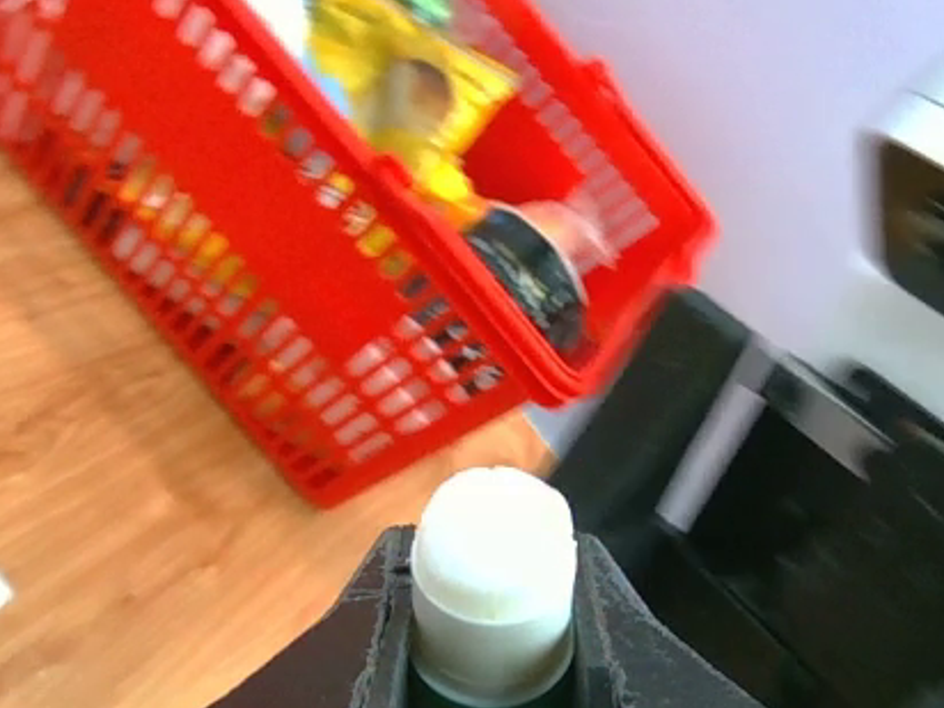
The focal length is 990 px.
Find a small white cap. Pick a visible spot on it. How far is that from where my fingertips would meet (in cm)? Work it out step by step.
Where the fingertips would meet: at (494, 547), depth ~ 14.9 cm
Small white cap: at (496, 523), depth ~ 10.8 cm
Forward = object depth - fingertip depth = 10.8 - 14.9 = -4.1 cm
Right of the fingertips ~ 0.1 cm
Down from the fingertips ~ -0.7 cm
Total distance = sqrt(forward**2 + right**2 + down**2) = sqrt((-4.1)**2 + 0.1**2 + (-0.7)**2) = 4.2 cm
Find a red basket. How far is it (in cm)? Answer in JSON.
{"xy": [305, 282], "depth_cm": 56.3}
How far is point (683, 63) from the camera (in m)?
0.762
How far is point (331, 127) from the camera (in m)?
0.490
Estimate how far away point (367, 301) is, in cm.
54.6
